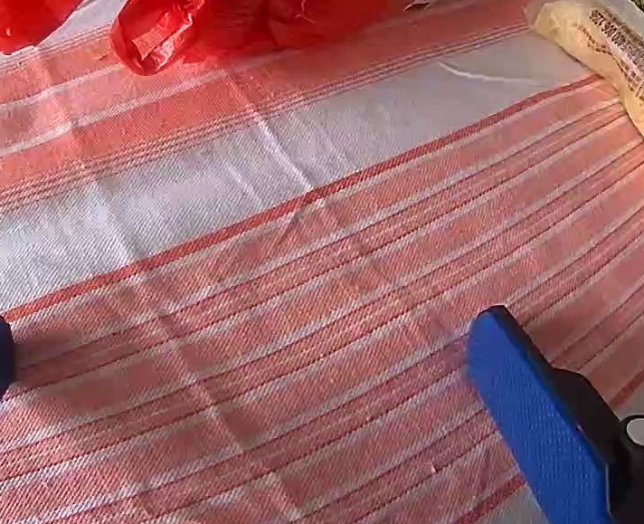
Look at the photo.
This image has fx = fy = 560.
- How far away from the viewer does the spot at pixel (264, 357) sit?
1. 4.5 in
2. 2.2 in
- 1
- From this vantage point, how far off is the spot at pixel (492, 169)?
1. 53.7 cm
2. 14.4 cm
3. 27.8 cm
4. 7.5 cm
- 2
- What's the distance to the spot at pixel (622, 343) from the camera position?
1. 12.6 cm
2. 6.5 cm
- 1
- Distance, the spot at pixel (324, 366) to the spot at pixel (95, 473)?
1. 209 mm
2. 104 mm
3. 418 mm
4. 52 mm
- 4
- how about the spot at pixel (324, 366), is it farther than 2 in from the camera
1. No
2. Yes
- 2
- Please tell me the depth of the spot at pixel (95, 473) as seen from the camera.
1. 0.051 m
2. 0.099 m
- 2
